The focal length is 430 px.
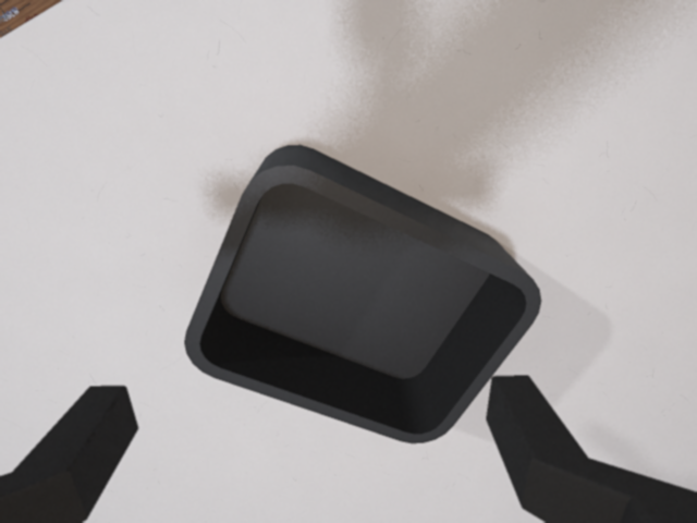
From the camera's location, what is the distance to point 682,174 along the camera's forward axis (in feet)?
0.824

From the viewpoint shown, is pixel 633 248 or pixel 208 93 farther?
pixel 633 248

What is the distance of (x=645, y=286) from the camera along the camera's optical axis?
28.2cm

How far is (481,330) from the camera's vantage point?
253 mm

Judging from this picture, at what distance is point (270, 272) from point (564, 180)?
0.181 metres

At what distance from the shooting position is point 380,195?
21.1 centimetres

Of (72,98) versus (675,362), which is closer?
(72,98)

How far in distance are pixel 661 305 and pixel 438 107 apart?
0.673 feet

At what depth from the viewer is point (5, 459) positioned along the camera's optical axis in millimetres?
319

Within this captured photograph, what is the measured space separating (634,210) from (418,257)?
13.2 cm

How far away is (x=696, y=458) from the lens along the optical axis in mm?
353

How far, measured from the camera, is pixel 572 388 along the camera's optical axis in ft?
1.035

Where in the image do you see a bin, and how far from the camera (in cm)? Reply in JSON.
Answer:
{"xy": [357, 300], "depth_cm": 27.3}

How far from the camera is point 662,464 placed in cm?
35.4

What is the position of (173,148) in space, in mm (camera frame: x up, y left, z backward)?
(60, 94, -232)

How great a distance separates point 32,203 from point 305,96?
0.537 ft

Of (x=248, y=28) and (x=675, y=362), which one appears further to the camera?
(x=675, y=362)

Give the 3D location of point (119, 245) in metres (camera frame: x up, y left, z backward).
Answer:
(0.009, 0.134, -0.254)
